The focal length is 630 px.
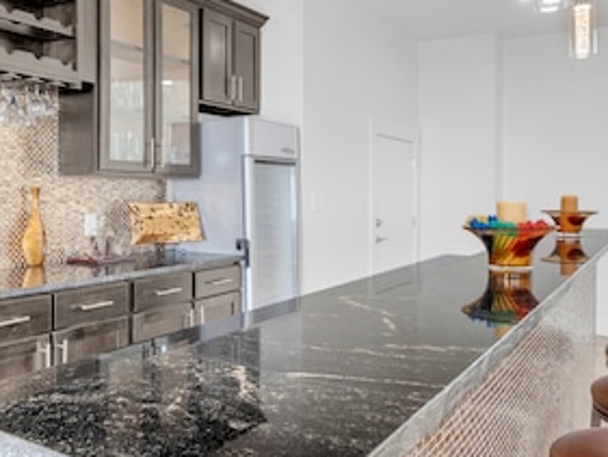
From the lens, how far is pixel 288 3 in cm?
423

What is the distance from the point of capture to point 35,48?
310cm

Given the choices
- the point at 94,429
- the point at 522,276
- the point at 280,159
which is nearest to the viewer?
the point at 94,429

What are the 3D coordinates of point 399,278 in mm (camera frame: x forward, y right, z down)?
(1882, 285, 146)

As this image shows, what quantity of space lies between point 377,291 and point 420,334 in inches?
20.2

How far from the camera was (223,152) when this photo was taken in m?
3.71

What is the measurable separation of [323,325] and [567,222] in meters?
2.10

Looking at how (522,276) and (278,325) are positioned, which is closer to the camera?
(278,325)

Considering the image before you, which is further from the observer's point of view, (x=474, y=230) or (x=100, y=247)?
(x=100, y=247)

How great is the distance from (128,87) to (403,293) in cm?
232

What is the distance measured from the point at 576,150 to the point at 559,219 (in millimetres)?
3104

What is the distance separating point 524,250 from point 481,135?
400cm

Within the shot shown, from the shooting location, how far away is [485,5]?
15.9 feet

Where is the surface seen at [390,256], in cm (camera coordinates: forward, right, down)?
(548, 75, 24)

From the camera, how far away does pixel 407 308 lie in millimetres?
1361

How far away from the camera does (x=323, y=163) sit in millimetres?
4400

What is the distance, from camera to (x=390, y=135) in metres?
5.42

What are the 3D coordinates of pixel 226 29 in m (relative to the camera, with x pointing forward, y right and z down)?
(3.95, -0.49, -1.27)

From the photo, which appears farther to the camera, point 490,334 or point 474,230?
point 474,230

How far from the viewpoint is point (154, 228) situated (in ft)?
11.6

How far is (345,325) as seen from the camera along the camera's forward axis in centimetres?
117

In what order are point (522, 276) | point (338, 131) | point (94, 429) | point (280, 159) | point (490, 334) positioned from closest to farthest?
point (94, 429), point (490, 334), point (522, 276), point (280, 159), point (338, 131)

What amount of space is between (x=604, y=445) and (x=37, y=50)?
2.94 m
